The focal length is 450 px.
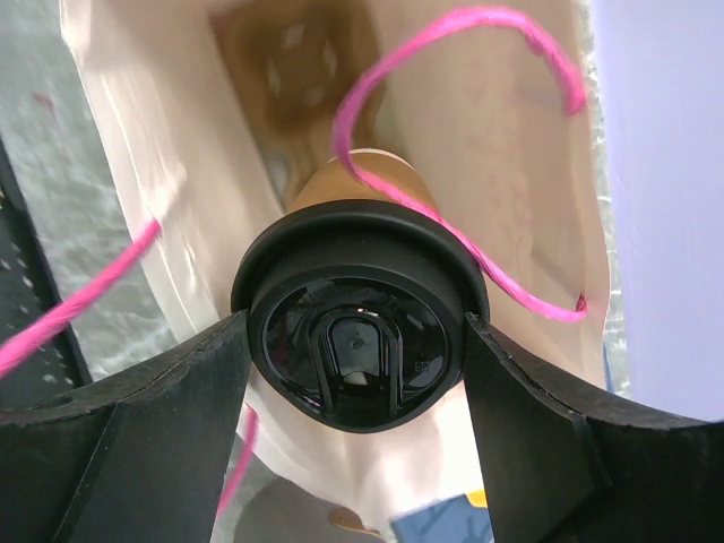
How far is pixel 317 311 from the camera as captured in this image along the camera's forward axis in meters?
0.137

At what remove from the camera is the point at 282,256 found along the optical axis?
0.446 ft

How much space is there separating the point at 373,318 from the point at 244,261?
0.146ft

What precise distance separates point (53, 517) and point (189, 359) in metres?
0.041

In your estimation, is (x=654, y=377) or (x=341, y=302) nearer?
(x=341, y=302)

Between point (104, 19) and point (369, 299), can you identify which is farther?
point (104, 19)

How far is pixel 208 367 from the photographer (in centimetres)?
10.8

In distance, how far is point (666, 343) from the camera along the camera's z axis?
26.81 inches

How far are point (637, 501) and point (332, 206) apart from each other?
0.102 meters

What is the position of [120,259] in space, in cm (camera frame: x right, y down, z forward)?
(-18.6, -0.7, 32.9)

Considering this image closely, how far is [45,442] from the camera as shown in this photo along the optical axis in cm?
5.5

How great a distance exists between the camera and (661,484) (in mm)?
51

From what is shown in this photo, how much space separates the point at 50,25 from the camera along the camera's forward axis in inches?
11.98

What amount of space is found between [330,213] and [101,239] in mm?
273

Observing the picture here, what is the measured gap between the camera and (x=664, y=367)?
2.281 feet

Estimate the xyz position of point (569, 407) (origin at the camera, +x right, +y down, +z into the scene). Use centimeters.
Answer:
(3.2, 2.3, 7.2)

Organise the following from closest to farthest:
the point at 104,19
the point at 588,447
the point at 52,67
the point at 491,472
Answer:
the point at 588,447
the point at 491,472
the point at 104,19
the point at 52,67
